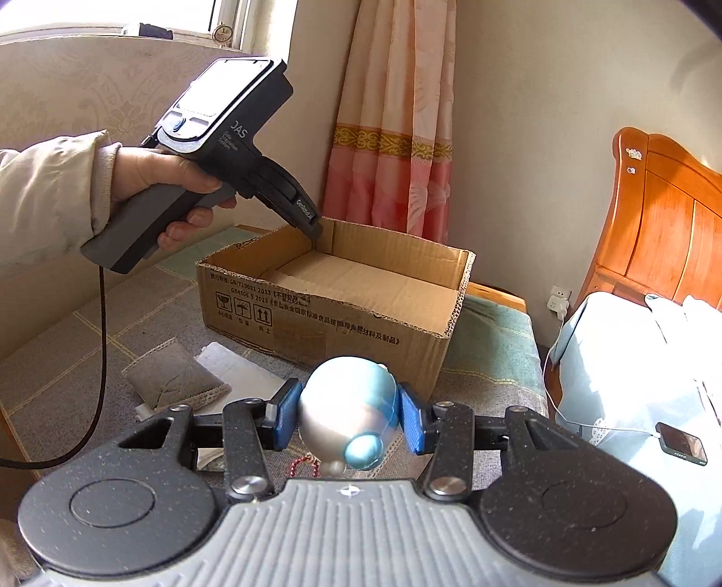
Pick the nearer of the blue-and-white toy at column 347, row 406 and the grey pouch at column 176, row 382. The blue-and-white toy is in front.
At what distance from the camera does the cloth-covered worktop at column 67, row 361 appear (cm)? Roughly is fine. That's 26 cm.
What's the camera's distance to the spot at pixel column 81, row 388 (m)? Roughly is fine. Around 0.24 m.
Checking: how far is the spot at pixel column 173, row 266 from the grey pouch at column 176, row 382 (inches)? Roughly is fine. I get 11 in.
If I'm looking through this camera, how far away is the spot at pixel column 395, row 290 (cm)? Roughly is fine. I'd say 44 cm.
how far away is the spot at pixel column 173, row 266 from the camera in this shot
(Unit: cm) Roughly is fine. Looks like 46 cm.
